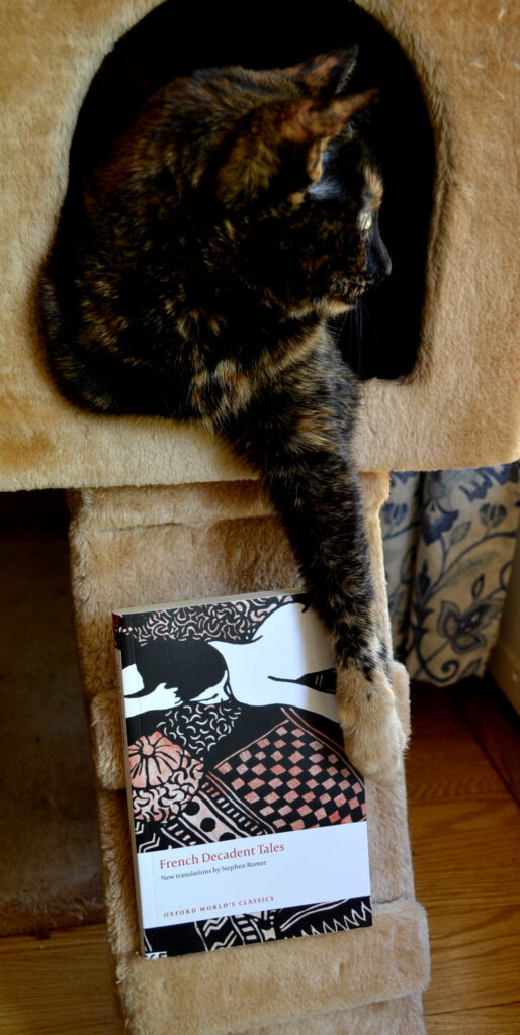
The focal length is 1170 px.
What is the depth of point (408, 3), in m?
0.594
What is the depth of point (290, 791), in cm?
68.4
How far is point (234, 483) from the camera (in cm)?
70.6
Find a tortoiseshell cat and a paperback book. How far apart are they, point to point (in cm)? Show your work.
Tortoiseshell cat: pixel (243, 313), depth ≈ 62.2 cm
Paperback book: pixel (237, 776), depth ≈ 67.8 cm
Gap in the image plane ≈ 25.8 cm
Depth gap = 67.8 - 62.2 = 5.6 cm
Straight-line distance = √(gap in the image plane² + depth gap²) = √(25.8² + 5.6²) = 26.4 cm
